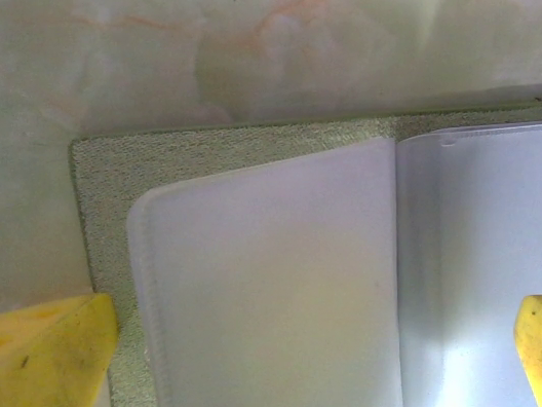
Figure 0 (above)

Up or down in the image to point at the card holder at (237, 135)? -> up
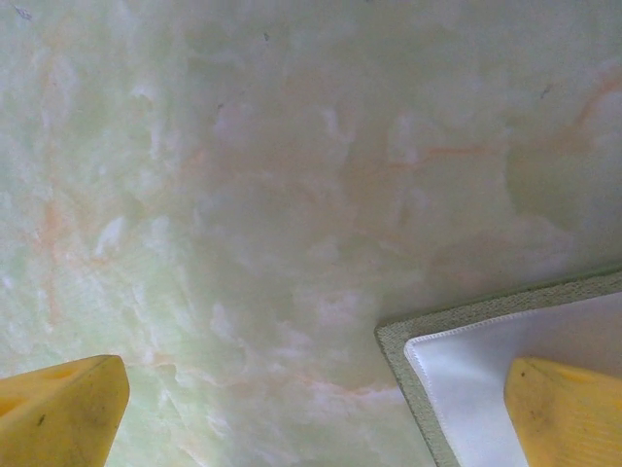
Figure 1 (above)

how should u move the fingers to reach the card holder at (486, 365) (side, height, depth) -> 1.8 inches right / 0.2 inches down / 0.1 inches forward
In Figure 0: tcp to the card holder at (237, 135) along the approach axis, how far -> ~0.7 inches
